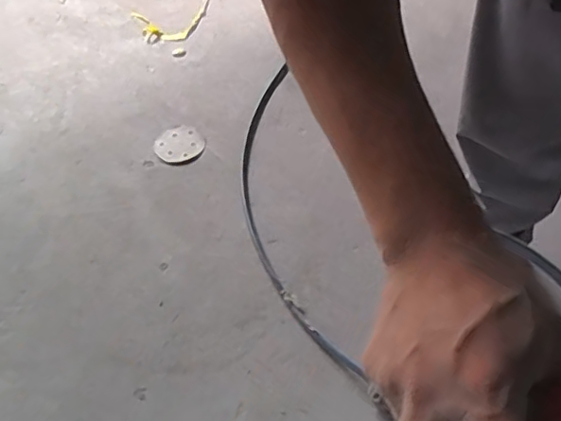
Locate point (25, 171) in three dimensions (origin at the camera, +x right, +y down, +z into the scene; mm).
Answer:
(-574, -89, 1327)

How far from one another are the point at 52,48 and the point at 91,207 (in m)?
0.602

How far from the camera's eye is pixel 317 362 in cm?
101.4

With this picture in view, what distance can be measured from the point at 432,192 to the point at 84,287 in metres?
0.967

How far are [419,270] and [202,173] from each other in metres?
1.014

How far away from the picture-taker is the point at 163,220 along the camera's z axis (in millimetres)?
1214

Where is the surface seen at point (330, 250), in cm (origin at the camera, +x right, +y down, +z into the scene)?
(9.7, 7.5, 113.3)

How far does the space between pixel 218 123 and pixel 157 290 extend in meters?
0.437

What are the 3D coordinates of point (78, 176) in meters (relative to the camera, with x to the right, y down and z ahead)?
(-0.449, -0.077, 1.316)

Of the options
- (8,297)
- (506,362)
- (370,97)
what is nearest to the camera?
(506,362)

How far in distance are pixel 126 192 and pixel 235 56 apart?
0.481 m

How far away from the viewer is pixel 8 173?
1.324 meters

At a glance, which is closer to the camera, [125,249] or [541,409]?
[541,409]

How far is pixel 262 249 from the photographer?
1.159 metres

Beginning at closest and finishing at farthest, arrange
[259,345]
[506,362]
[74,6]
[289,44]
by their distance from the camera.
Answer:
[506,362], [289,44], [259,345], [74,6]

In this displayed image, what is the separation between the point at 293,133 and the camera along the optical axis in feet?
4.343

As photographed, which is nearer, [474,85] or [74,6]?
[474,85]

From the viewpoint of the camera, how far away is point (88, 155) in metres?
1.355

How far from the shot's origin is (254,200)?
1.225 metres

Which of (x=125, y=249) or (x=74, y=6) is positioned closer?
(x=125, y=249)

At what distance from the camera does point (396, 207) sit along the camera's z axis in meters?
0.313

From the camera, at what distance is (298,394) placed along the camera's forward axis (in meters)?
0.991

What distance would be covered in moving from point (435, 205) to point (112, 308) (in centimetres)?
91.7
